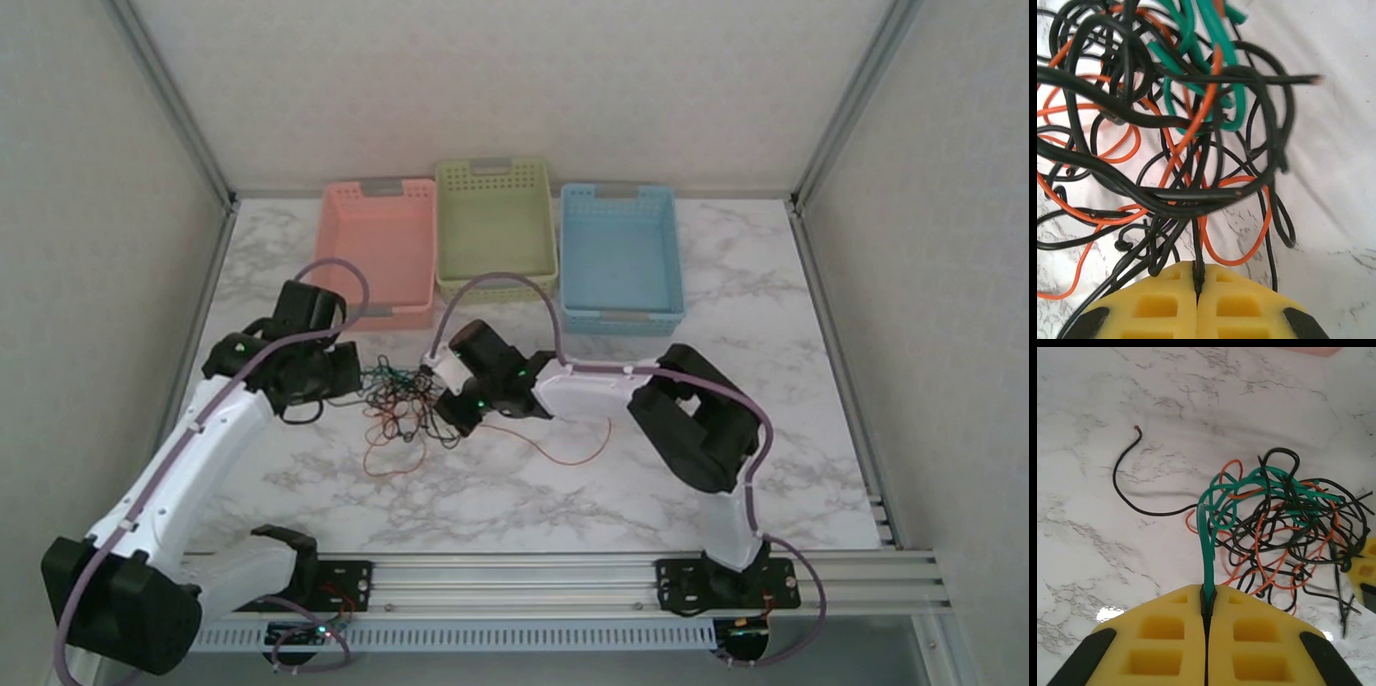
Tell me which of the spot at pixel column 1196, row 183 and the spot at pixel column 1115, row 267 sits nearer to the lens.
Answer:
spot at pixel column 1196, row 183
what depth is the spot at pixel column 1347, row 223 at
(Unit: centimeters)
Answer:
12
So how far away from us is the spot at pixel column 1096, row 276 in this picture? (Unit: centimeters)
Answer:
13
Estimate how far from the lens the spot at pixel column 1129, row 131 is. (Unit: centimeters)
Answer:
15
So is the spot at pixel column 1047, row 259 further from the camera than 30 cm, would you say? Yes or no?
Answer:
No.
